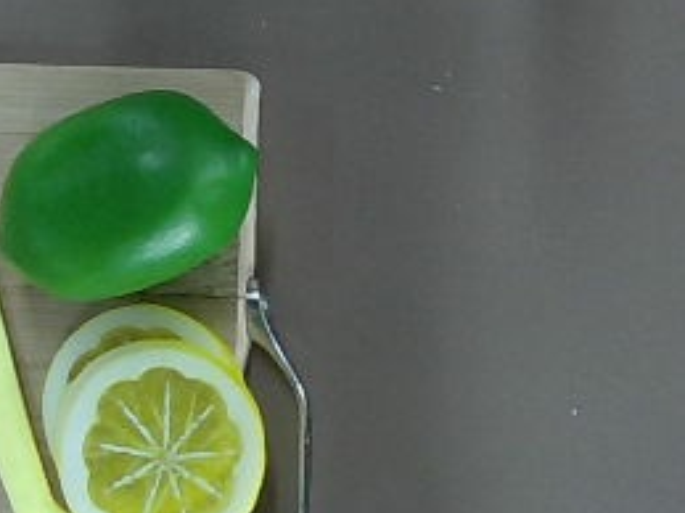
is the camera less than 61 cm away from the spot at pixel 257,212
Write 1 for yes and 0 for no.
1
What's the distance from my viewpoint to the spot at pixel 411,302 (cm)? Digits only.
35.8
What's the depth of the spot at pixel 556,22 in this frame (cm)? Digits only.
34.8
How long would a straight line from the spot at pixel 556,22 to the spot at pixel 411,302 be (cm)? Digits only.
9.2
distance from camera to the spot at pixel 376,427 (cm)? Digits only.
36.1
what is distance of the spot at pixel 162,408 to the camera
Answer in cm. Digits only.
33.6
